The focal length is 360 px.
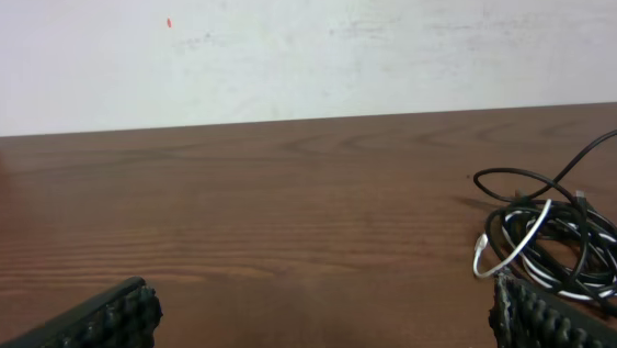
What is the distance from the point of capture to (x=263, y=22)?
537 millimetres

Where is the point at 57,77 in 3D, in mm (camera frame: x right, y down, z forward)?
(-393, -151, 577)

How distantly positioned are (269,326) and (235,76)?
1.368 ft

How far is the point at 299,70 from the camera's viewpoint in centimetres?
57.6

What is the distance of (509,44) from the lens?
21.93 inches

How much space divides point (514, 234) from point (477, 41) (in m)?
0.37

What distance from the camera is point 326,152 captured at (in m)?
0.51

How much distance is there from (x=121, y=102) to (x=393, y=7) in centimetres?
46.1

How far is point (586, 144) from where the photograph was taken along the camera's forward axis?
484 millimetres

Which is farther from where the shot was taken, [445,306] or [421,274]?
[421,274]

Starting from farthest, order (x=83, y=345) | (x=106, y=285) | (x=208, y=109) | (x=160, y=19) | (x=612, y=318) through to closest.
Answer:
(x=208, y=109)
(x=160, y=19)
(x=106, y=285)
(x=612, y=318)
(x=83, y=345)

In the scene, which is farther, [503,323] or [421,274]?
[421,274]

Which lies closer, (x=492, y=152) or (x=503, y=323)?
(x=503, y=323)

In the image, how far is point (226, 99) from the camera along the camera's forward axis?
599 mm

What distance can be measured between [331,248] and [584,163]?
0.36 metres

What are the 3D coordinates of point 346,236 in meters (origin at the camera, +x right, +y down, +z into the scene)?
(0.039, 0.063, 0.358)

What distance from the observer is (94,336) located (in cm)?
7.2

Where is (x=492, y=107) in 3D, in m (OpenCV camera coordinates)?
(0.327, -0.119, 0.613)

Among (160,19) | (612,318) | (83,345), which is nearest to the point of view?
(83,345)

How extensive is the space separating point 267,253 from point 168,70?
37.6 centimetres

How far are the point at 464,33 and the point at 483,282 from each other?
415 millimetres

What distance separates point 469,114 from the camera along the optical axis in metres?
0.59

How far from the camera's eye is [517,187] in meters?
0.41
